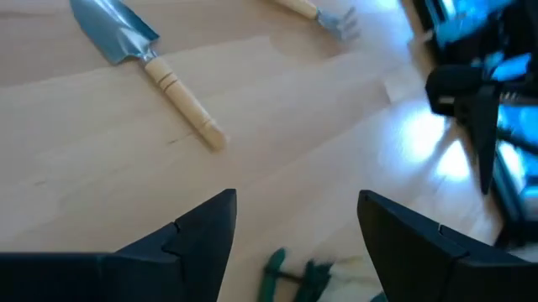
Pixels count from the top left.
- The trowel located at (151, 62), left or right of the fingertips, and how much in centimetres? Tell me briefly.
- It's 11.2 centimeters to the left.
- Along the approach vector, what's the offset from the TCP to the trowel located at (151, 62) in centimetres? Tell me briefly.
- Close to 14.5 centimeters.
- For alignment with the trowel located at (151, 62), how much vertical motion in the tool frame does the gripper need in centimetres? Tell me briefly.
- The trowel located at (151, 62) is 5.0 centimeters up.
